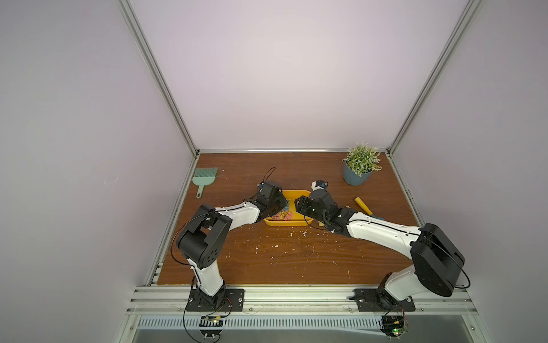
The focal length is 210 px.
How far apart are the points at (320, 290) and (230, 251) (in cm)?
38.8
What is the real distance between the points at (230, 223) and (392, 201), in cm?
83.1
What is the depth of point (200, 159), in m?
1.227
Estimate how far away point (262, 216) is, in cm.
71.4
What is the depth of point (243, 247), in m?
0.879
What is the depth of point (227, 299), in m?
0.747
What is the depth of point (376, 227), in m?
0.534
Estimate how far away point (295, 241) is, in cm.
89.0
